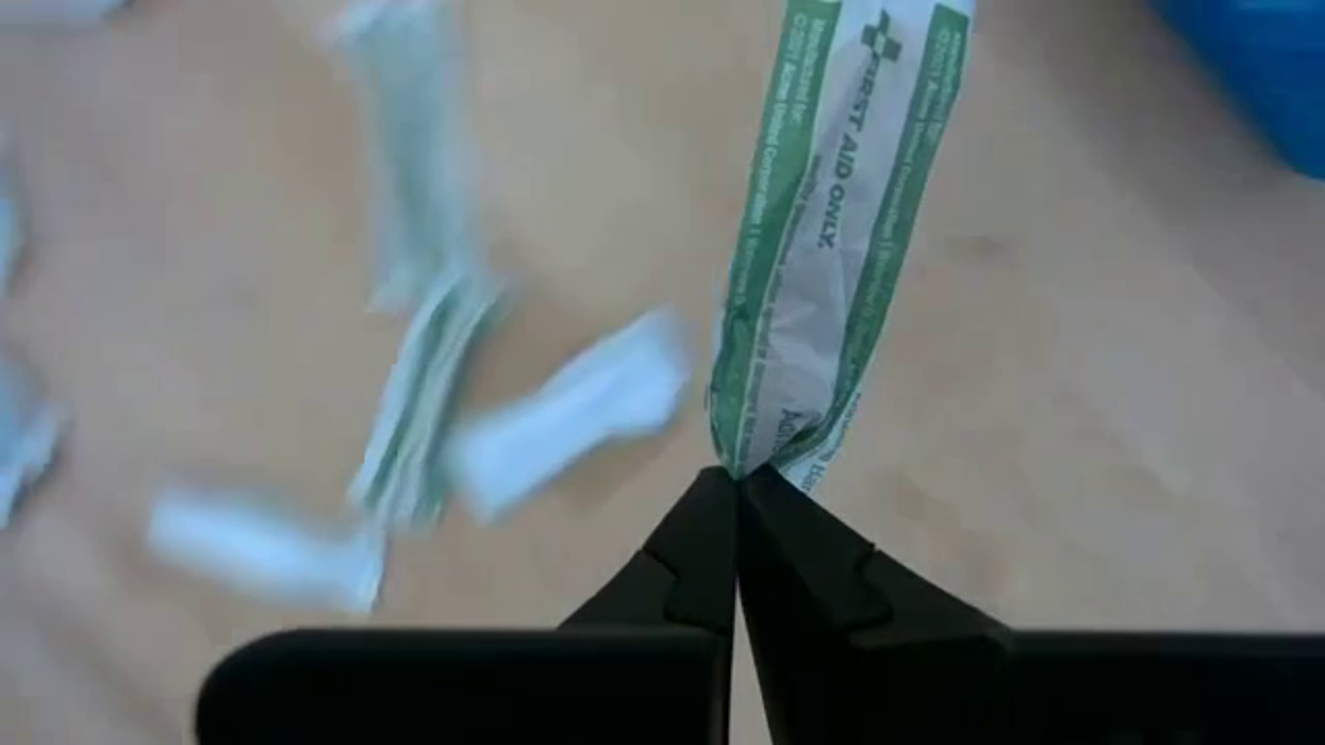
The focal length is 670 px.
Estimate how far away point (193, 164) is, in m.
0.217
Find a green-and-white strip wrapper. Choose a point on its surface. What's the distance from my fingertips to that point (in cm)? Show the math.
Where the fingertips would meet: at (730, 491), depth ~ 10.9 cm
Green-and-white strip wrapper: at (872, 52), depth ~ 9.7 cm
Ahead = object depth - fingertip depth = 9.7 - 10.9 = -1.2 cm
Right of the fingertips ~ 2.0 cm
Down from the fingertips ~ -6.6 cm
Straight-line distance = sqrt(ahead**2 + right**2 + down**2) = sqrt((-1.2)**2 + 2.0**2 + (-6.6)**2) = 7.0 cm
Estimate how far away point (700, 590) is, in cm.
6.5
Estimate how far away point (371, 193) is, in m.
0.211
